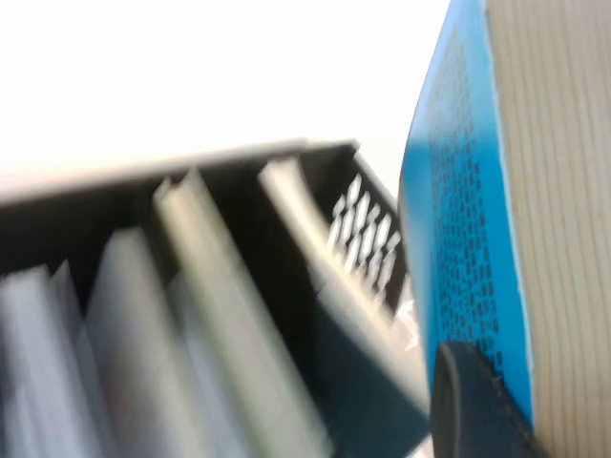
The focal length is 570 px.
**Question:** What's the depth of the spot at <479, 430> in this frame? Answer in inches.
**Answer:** roughly 3.1 inches

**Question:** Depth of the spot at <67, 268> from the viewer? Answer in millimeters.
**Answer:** roughly 369 millimeters

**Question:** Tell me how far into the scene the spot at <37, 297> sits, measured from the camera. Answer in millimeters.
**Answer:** roughly 301 millimeters

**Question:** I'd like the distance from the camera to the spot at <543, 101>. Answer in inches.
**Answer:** roughly 4.2 inches

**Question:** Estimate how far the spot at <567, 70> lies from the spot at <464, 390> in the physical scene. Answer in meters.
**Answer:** roughly 0.061 meters

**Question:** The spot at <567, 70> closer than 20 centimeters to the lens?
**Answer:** yes

